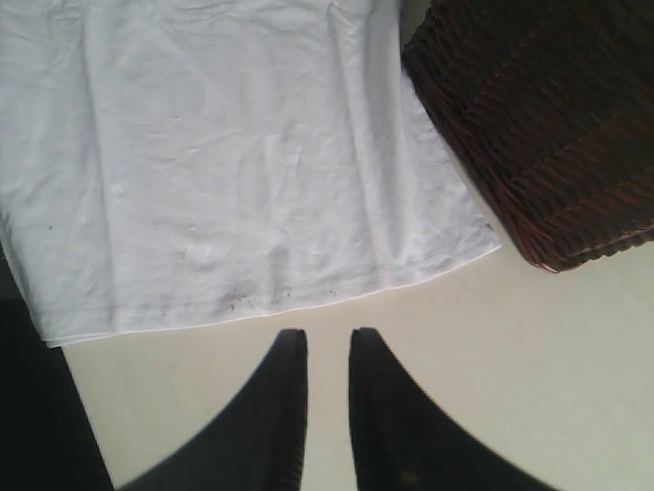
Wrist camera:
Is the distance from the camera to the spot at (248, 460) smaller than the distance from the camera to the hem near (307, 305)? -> Yes
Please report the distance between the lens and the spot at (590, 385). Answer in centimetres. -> About 45.9 cm
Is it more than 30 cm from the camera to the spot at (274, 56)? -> Yes
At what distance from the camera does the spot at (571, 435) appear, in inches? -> About 17.3 in
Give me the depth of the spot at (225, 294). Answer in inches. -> About 16.3 in
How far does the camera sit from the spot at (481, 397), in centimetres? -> About 43.2 cm
